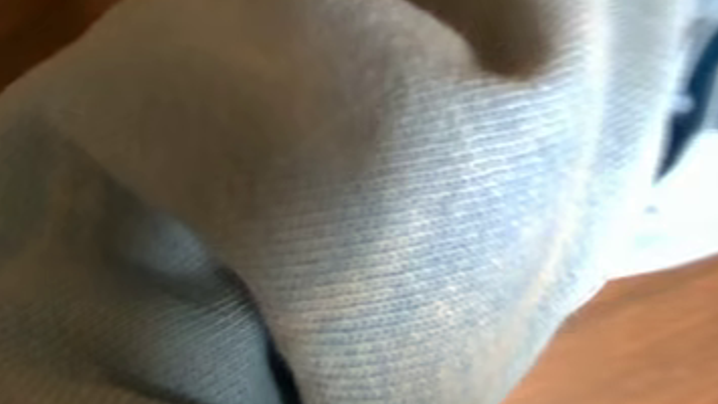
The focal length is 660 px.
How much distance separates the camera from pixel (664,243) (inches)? That's 10.0 in.
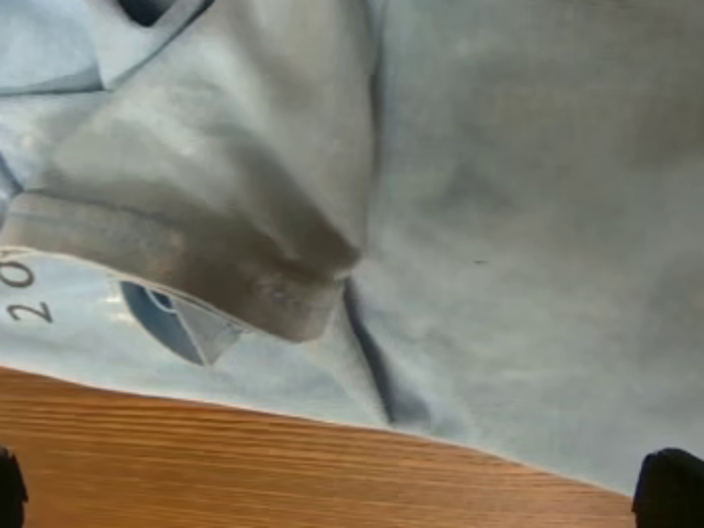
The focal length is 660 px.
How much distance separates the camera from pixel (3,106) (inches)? That's 6.6 in.
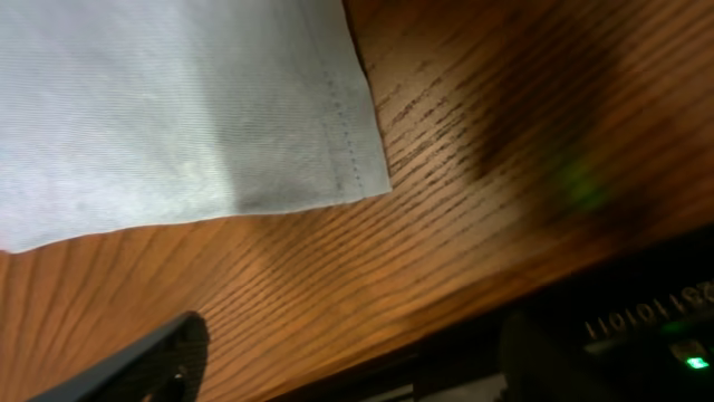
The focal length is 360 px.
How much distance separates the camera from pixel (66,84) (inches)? That's 3.9 in.
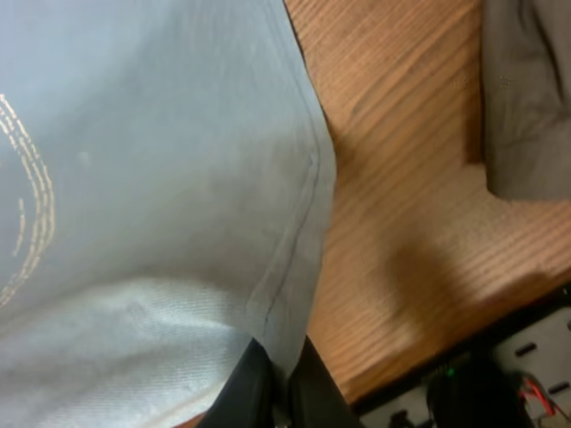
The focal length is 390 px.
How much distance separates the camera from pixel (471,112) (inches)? That's 10.3 in.
